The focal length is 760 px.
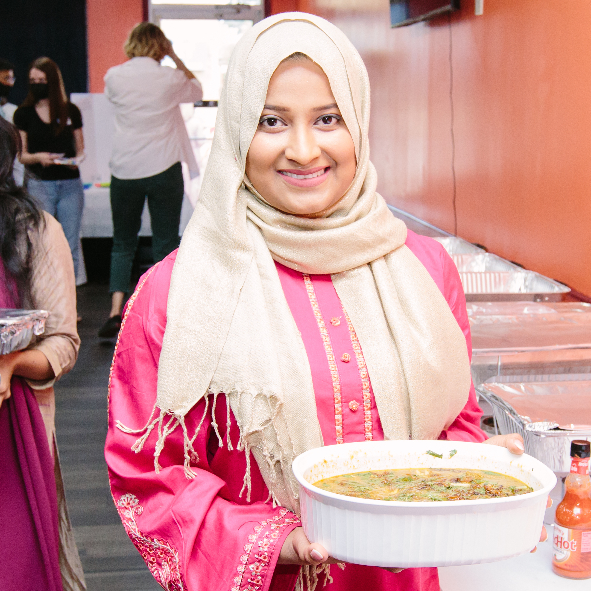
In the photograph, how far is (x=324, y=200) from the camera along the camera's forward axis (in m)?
0.96

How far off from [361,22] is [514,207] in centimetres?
331

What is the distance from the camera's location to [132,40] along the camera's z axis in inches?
165

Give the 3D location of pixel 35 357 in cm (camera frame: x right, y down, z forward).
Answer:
(-50, 12, 147)

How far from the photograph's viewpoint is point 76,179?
4.83m

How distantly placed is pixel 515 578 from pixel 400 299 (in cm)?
45

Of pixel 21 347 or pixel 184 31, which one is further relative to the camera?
pixel 184 31

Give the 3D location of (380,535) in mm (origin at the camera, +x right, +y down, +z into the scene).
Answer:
(81, 230, 728)

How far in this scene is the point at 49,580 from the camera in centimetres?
147

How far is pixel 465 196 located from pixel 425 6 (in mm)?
1002

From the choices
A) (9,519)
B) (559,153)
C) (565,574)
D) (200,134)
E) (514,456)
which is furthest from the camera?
(200,134)

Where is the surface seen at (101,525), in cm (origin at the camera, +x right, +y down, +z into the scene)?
(-65, 78, 256)

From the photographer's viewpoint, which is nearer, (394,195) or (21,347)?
(21,347)

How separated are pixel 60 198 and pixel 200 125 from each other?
3.15m

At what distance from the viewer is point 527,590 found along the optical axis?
1.07m

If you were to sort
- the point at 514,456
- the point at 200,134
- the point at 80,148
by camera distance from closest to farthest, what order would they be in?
the point at 514,456 → the point at 80,148 → the point at 200,134

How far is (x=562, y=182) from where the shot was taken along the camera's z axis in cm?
249

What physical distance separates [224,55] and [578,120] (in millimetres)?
6900

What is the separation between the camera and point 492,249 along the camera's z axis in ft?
10.4

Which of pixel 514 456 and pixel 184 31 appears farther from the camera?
pixel 184 31

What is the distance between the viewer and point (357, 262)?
3.35ft

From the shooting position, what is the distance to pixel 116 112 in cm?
450

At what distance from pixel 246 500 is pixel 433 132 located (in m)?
3.32
